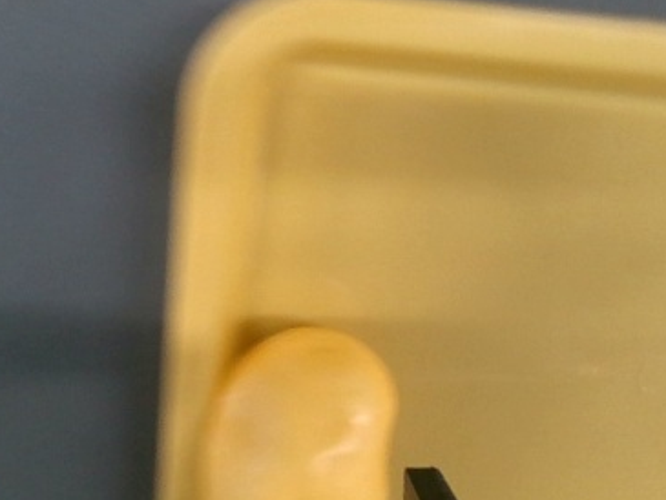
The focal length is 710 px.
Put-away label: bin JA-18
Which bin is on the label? The label says bin JA-18.
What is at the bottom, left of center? A smooth, rounded orange object
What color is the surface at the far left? Dark gray
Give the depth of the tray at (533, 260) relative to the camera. Approx. 273 mm.
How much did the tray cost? Can't tell from the photo
